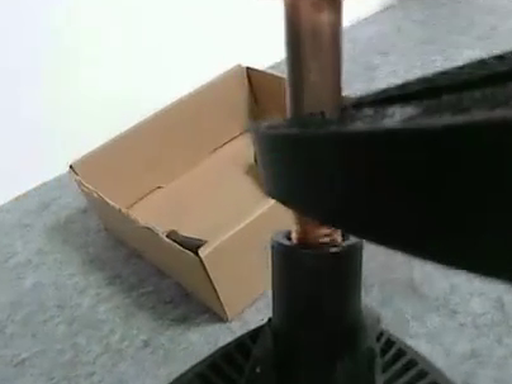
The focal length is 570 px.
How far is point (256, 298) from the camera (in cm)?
31.6
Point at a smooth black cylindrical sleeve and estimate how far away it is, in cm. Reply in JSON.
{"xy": [316, 307], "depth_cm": 11.1}
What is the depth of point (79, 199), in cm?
43.9
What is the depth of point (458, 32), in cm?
53.1
